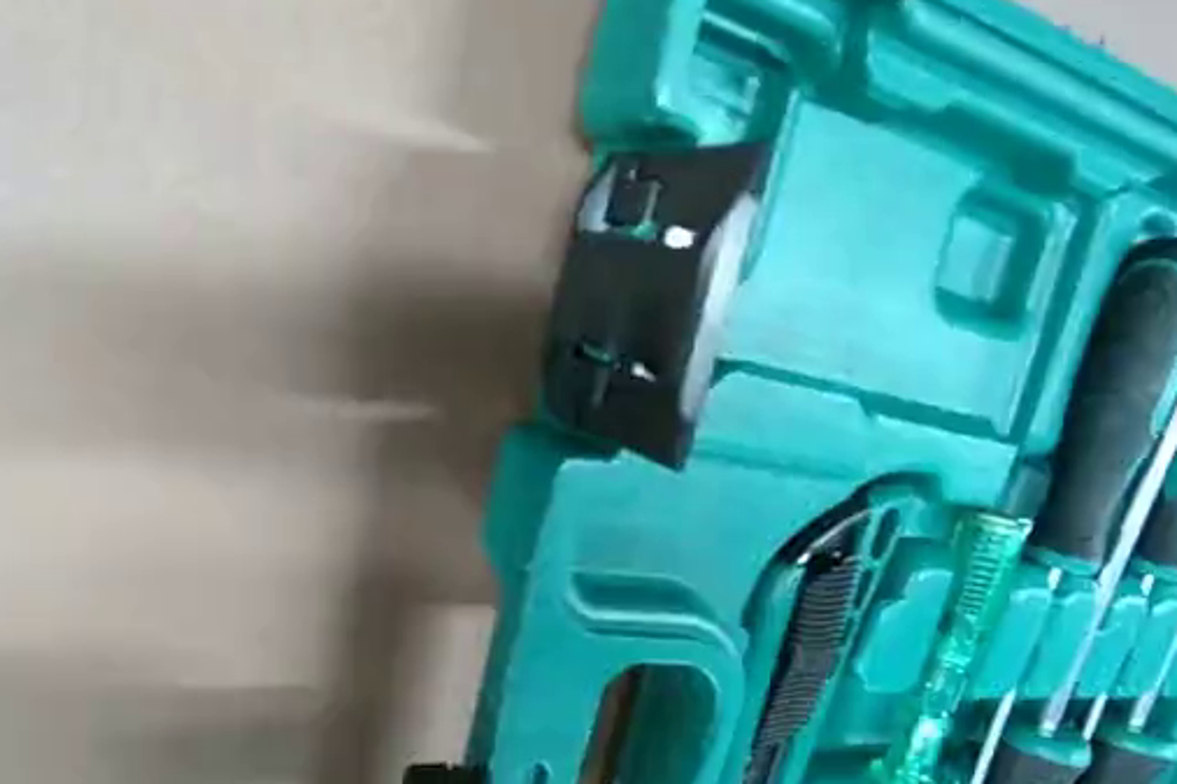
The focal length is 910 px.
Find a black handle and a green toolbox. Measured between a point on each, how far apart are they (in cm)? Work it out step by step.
Black handle: pixel (1154, 301), depth ≈ 20.8 cm
Green toolbox: pixel (864, 538), depth ≈ 20.1 cm
Offset in the image plane ≈ 9.0 cm
Depth offset = 20.8 - 20.1 = 0.7 cm
Straight-line distance = √(offset in the image plane² + depth offset²) = √(9.0² + 0.7²) = 9.0 cm
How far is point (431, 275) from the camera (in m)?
0.159
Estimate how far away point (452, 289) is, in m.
0.162
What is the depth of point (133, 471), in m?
0.149
